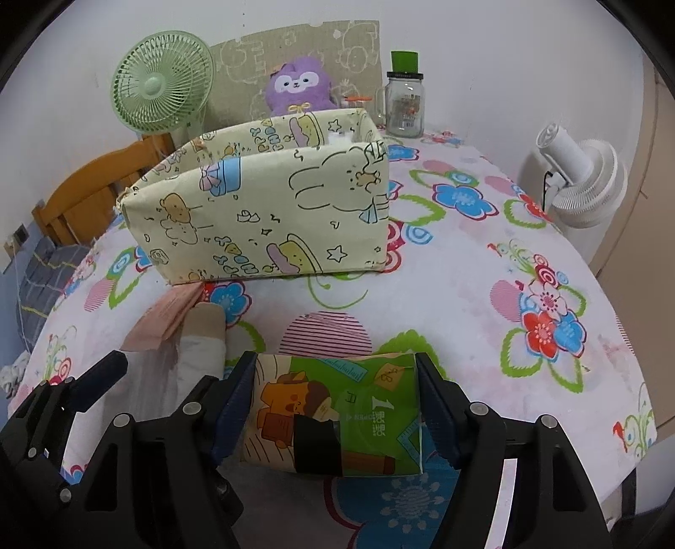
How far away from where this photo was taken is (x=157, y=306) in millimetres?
170

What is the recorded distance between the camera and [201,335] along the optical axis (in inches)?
5.59

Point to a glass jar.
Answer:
(404, 106)

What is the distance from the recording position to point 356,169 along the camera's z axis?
0.433 ft

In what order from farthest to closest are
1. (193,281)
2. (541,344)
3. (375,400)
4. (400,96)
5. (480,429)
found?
(400,96), (193,281), (541,344), (375,400), (480,429)

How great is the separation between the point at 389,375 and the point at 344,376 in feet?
0.060

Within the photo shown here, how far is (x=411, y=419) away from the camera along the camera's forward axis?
88 mm

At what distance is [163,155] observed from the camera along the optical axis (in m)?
0.515

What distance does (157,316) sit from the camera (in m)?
0.157

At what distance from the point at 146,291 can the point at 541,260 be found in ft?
1.276

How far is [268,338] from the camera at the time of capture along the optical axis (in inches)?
6.55

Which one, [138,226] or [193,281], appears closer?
[138,226]

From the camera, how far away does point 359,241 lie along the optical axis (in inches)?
6.63

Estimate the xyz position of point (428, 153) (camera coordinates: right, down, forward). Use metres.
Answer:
(0.157, -0.227, 0.374)

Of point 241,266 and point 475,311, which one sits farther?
point 241,266

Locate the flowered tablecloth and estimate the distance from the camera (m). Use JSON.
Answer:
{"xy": [464, 304], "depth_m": 0.169}

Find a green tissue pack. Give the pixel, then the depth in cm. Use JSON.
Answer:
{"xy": [338, 416], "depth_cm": 9.0}

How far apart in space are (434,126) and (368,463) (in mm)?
676

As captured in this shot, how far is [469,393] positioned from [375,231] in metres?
0.116

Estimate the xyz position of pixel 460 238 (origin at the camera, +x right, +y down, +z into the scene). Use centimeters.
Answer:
(11.6, -4.7, 21.8)

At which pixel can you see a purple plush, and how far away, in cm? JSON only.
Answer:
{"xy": [298, 87], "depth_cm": 39.6}
